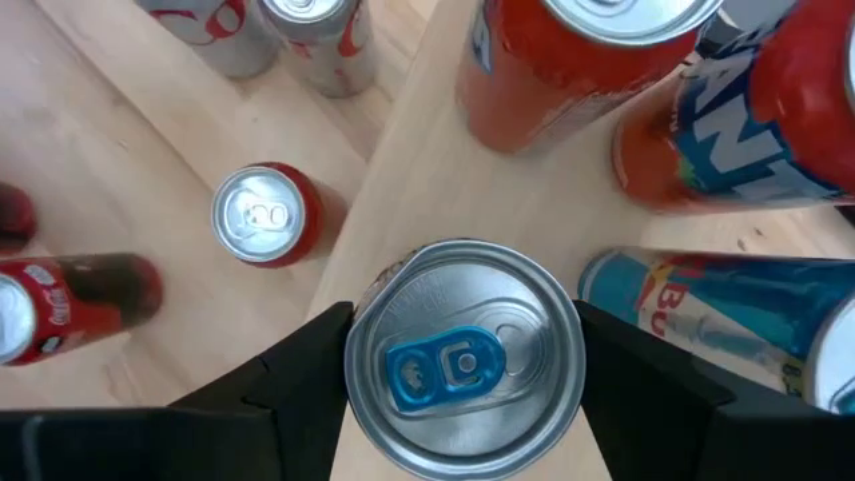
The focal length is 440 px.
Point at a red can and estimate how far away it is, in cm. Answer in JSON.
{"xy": [82, 298], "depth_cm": 27.3}
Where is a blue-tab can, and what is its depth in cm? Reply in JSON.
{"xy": [464, 353], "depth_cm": 9.1}
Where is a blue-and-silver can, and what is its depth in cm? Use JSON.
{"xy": [755, 311], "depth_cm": 11.6}
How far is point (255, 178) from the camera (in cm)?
24.6
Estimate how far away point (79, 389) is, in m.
0.37
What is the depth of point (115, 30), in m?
0.36
